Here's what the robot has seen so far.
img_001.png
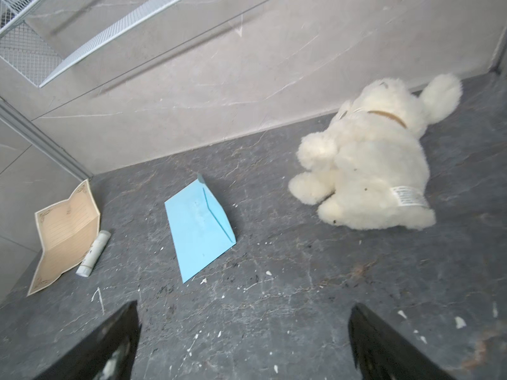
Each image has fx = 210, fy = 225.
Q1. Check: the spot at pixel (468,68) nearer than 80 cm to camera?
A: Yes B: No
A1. A: Yes

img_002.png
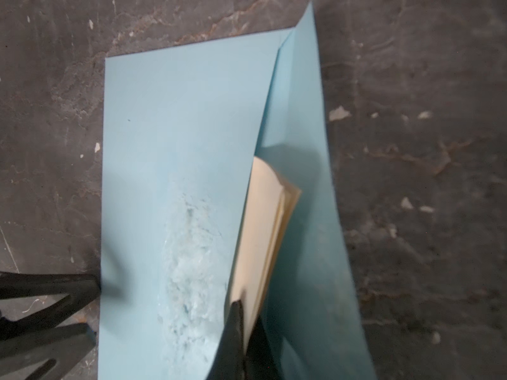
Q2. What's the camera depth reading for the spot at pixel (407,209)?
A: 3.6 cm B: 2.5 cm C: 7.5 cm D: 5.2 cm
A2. C: 7.5 cm

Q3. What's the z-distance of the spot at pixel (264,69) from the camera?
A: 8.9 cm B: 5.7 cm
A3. A: 8.9 cm

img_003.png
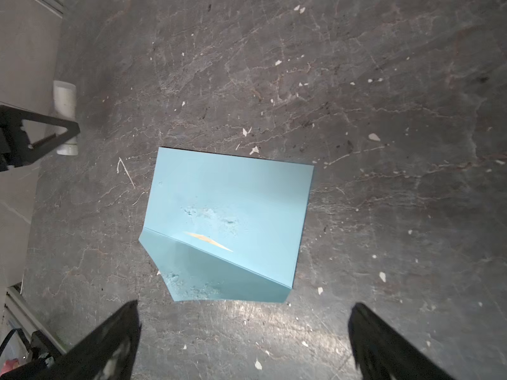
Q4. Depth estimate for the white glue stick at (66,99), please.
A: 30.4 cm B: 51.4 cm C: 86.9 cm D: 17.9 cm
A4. A: 30.4 cm

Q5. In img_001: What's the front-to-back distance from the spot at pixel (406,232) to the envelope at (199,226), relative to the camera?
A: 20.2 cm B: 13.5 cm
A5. B: 13.5 cm

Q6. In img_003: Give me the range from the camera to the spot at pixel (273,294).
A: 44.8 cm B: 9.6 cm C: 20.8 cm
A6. C: 20.8 cm

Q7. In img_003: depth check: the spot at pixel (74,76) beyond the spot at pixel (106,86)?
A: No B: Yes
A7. B: Yes

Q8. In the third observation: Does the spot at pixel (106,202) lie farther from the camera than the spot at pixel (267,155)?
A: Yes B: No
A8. A: Yes

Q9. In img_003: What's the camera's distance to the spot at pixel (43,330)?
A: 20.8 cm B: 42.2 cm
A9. B: 42.2 cm

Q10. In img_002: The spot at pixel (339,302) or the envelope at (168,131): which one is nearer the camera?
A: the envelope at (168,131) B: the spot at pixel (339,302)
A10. B: the spot at pixel (339,302)

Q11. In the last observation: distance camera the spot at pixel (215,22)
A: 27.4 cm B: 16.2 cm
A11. A: 27.4 cm

